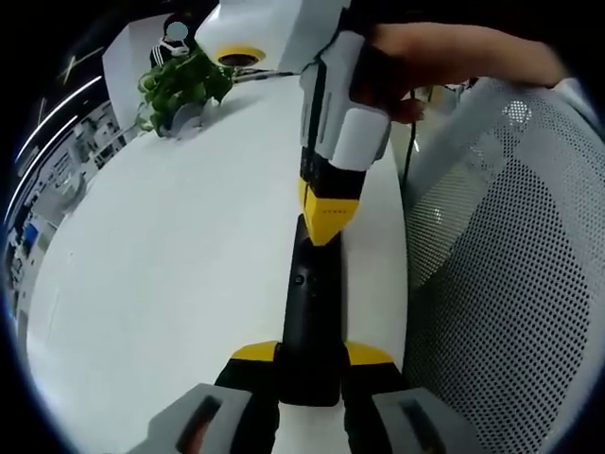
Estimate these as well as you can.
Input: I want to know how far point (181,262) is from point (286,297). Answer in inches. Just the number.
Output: 4.7
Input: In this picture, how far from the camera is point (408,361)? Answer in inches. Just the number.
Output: 4.5
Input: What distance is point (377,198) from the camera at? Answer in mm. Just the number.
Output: 208
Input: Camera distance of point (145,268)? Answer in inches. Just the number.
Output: 6.4
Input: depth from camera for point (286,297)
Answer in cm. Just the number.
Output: 13.3
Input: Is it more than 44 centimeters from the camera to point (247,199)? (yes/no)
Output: no
